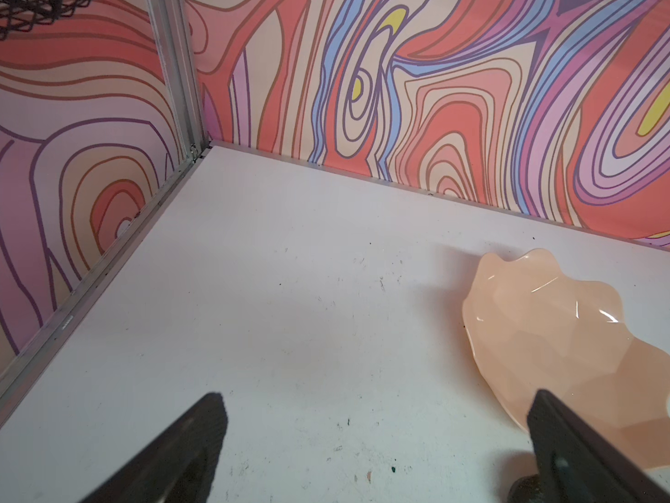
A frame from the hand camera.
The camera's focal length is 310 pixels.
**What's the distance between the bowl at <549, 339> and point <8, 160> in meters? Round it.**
roughly 0.61 m

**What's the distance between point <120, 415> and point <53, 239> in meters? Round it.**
roughly 0.20 m

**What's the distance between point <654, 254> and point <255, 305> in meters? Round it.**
roughly 0.75 m

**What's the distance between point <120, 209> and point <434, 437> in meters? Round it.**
roughly 0.48 m

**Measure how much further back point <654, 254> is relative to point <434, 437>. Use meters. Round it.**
roughly 0.23 m

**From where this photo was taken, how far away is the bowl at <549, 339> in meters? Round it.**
roughly 0.38 m

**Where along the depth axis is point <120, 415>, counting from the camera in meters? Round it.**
roughly 0.30 m

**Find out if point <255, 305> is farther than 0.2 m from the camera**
yes

